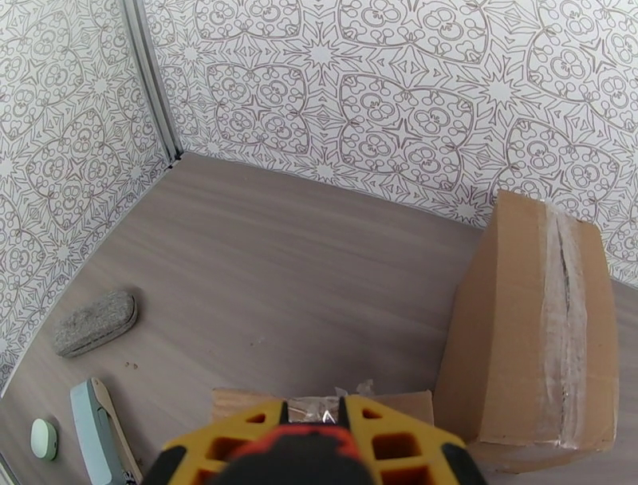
Query: Let me check the distance from the surface at (x=267, y=96) to the surface at (x=474, y=175). Answer in a sentence.
Result: My estimate is 34.1cm.
Query: At what distance from the camera does the surface at (x=509, y=74) appear? Tell me briefly.
Result: About 31.2cm.
Query: Next: the surface at (x=224, y=452) or the surface at (x=76, y=53), which is closer to the camera? Tell me briefly.
Result: The surface at (x=224, y=452), by the look of it.
